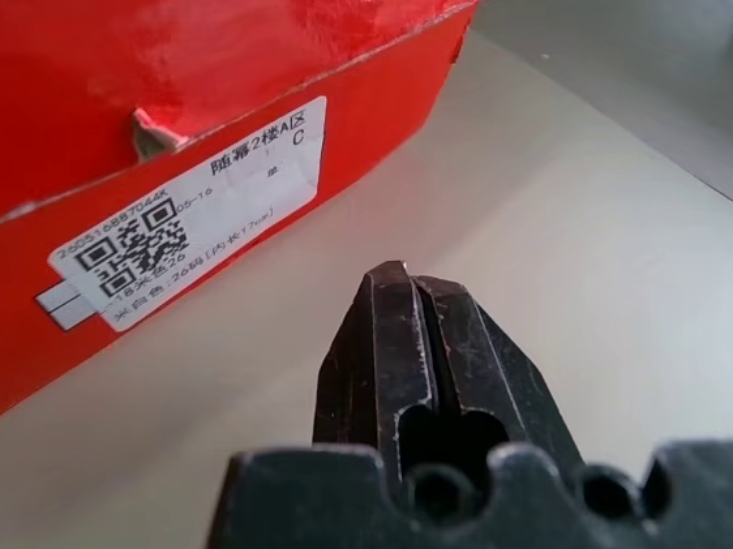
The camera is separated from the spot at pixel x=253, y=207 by 0.135m.
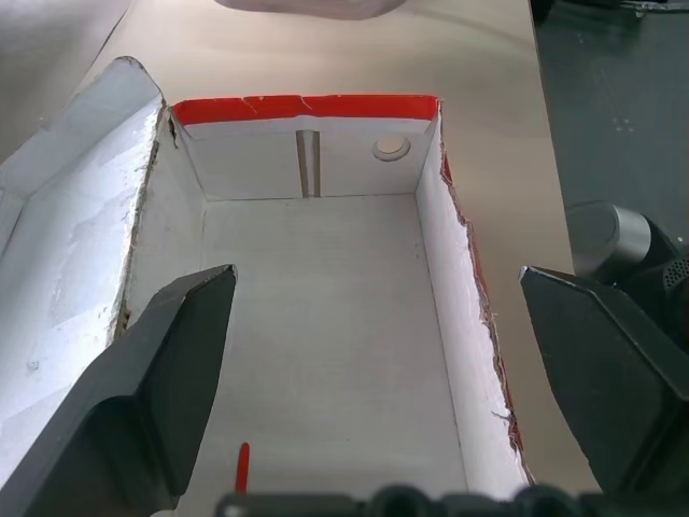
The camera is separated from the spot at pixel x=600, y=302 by 0.074m.
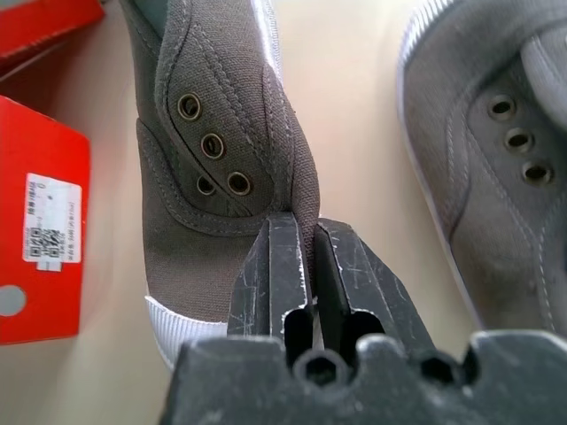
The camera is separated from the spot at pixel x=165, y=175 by 0.127m.
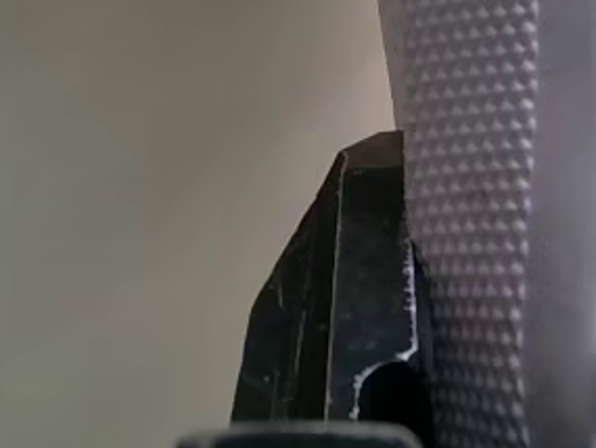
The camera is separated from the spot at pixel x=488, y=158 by 0.061m.
